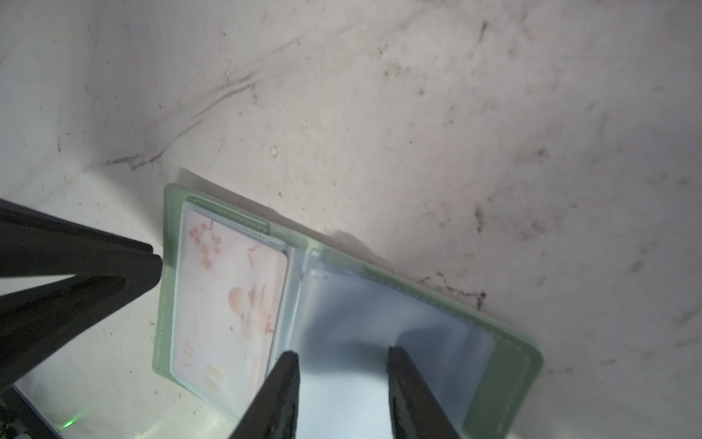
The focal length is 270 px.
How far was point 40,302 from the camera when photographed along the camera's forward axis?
0.099m

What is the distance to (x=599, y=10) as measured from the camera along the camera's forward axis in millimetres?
66

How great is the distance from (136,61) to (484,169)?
0.162 m

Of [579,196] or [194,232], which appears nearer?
[579,196]

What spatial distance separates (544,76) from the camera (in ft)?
0.237

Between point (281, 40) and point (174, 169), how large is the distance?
8.0 centimetres

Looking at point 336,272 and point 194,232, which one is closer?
point 336,272

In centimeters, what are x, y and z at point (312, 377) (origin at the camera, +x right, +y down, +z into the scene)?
(-1.7, 6.4, 11.6)

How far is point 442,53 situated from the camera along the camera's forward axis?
79 mm

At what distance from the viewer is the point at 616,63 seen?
0.067 metres

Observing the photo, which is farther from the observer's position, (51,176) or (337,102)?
(51,176)

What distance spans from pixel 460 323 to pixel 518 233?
33mm

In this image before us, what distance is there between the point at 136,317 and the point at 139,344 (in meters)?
0.018

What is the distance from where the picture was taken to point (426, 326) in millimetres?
94

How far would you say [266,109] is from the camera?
10.3 centimetres

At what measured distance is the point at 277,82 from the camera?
99mm

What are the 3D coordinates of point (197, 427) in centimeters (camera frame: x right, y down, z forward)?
(-9.2, 11.6, 15.8)

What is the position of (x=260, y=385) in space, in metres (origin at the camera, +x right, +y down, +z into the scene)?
(-0.044, 0.075, 0.129)

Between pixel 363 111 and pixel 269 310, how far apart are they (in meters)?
0.087

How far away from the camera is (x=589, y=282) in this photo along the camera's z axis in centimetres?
7.8

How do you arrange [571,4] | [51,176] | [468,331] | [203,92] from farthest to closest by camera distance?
[51,176]
[203,92]
[468,331]
[571,4]

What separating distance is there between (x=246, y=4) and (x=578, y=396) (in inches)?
6.56

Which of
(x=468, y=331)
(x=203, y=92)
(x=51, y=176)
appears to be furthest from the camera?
(x=51, y=176)
